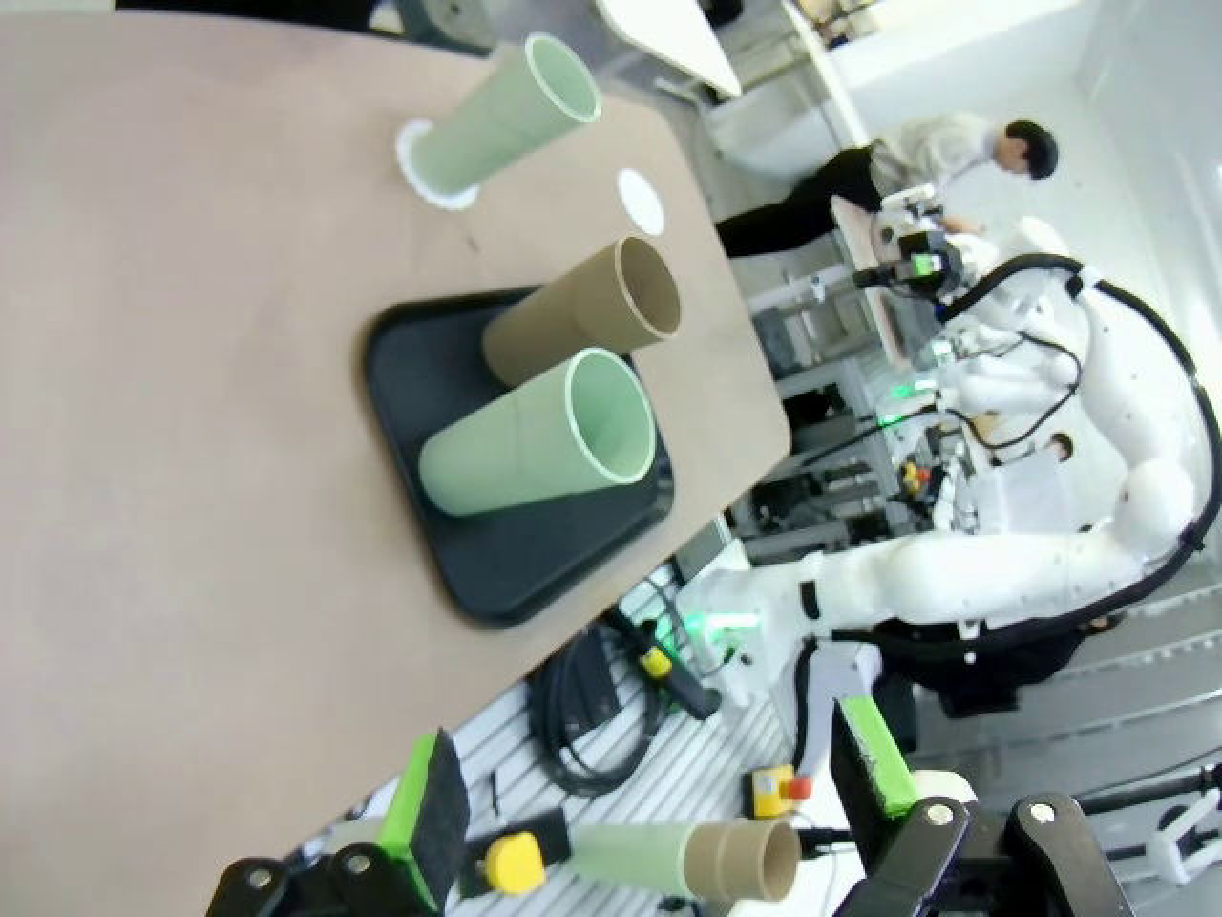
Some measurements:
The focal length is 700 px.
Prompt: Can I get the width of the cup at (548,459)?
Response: 2.9 in

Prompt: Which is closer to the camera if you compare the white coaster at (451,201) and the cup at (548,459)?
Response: the cup

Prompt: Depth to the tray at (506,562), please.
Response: 21.6 in

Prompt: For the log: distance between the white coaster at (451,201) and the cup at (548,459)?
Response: 12.7 in

